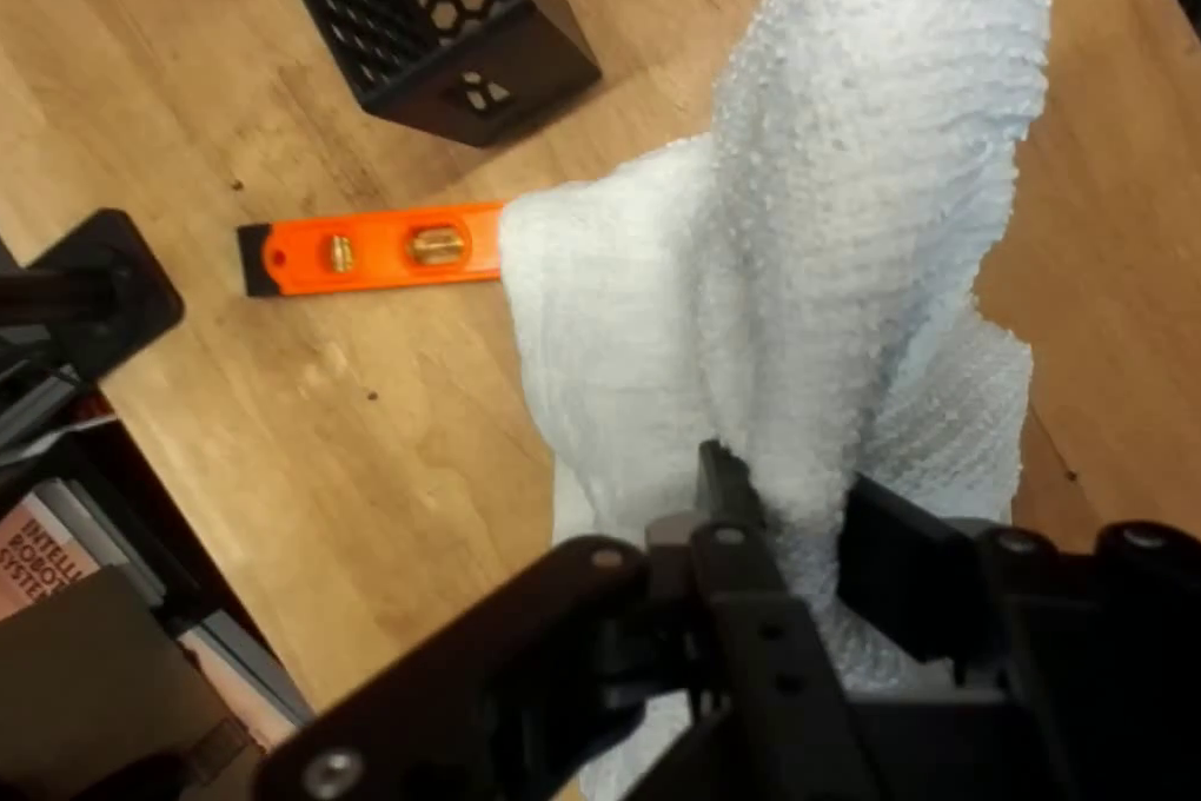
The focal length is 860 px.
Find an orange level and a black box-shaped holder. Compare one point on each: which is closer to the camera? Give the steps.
Orange level: pixel (393, 249), depth ≈ 45.8 cm
Black box-shaped holder: pixel (466, 54), depth ≈ 32.3 cm
Compare the depths: 32.3 < 45.8
Closer: black box-shaped holder
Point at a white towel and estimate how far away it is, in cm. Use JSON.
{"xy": [738, 278], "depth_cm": 15.9}
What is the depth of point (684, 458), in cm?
17.2
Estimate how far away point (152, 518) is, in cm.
98.8
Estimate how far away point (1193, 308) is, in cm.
41.6
